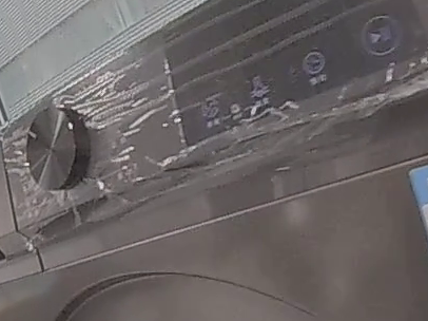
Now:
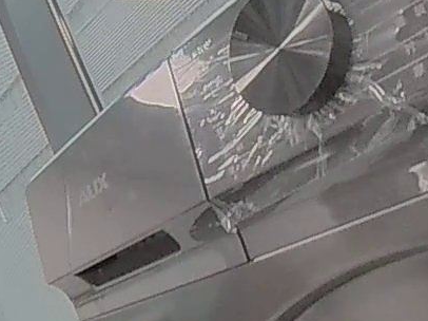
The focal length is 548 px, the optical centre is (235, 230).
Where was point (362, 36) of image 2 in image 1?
[95, 148]
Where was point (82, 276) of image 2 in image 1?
out of view
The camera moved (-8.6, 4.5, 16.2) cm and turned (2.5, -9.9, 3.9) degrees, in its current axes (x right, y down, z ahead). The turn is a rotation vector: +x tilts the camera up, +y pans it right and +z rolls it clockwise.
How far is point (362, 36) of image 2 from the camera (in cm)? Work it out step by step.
In image 1: (95, 148)
Lens distortion: too large to triangulate
Depth by eye ≈ 21.6 cm
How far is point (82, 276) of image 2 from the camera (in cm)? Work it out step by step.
In image 1: out of view, so can't triangulate
Depth by eye ≈ 40.5 cm
